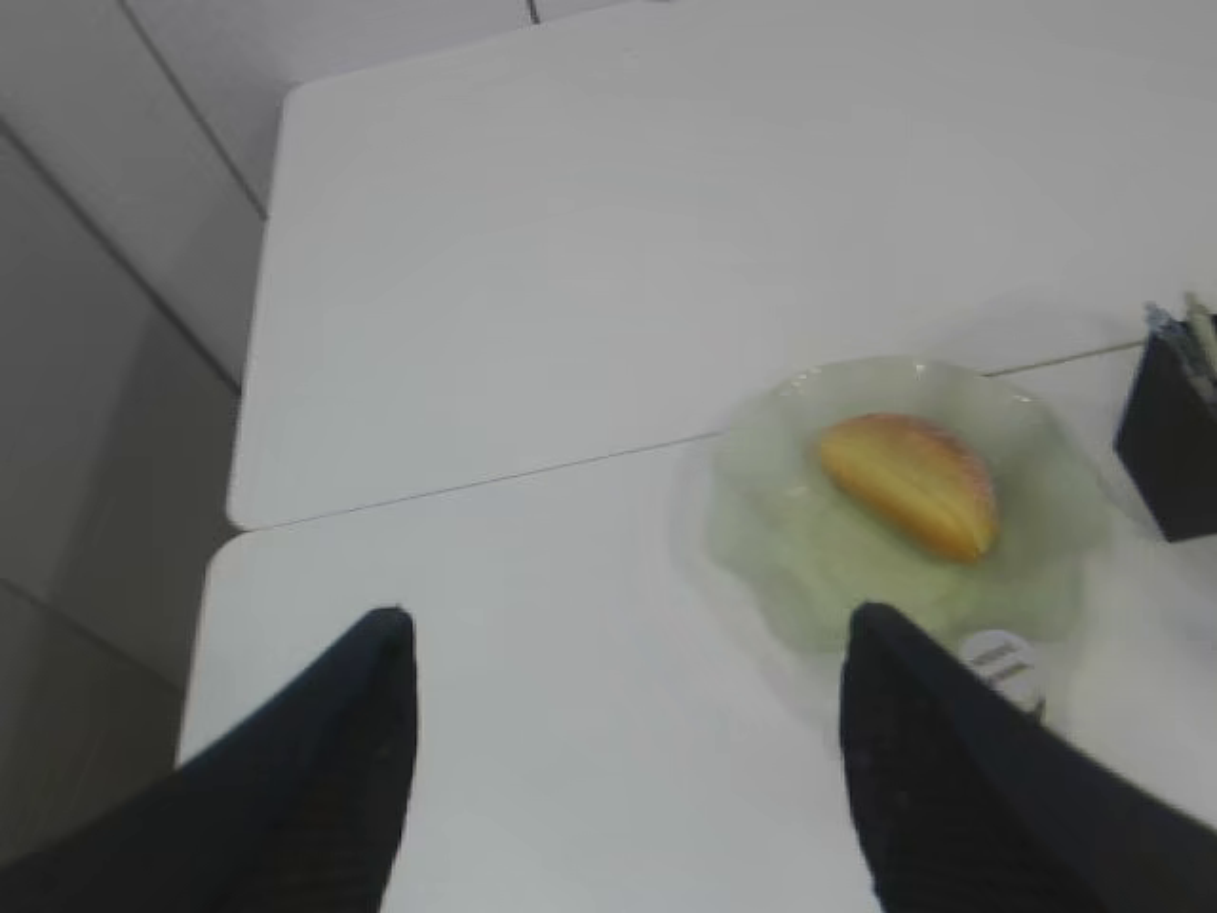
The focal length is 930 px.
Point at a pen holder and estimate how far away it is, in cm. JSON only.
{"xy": [1168, 427], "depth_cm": 51.6}
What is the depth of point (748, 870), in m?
0.486
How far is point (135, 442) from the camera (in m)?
1.172
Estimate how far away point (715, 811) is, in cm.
50.7
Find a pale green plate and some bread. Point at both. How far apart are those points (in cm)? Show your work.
Pale green plate: at (812, 556), depth ≈ 58.4 cm
Bread: at (902, 465), depth ≈ 54.6 cm
Difference across the image ≈ 7.3 cm
Depth difference = 58.4 - 54.6 = 3.8 cm
Total distance = sqrt(difference across the image^2 + depth difference^2) = sqrt(7.3^2 + 3.8^2) = 8.2 cm
